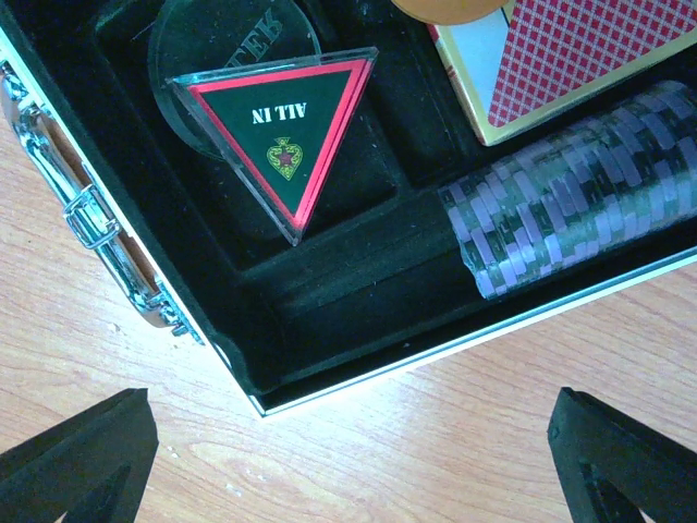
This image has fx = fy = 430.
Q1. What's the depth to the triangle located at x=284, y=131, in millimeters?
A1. 144 mm

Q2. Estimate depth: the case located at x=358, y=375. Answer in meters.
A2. 0.156 m

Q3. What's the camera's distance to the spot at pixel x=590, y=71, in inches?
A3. 4.7 in

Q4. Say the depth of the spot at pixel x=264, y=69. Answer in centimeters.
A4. 13.7 cm

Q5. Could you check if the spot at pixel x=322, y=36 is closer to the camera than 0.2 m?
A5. Yes

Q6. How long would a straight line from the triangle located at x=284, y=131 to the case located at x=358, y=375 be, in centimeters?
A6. 9.0 cm

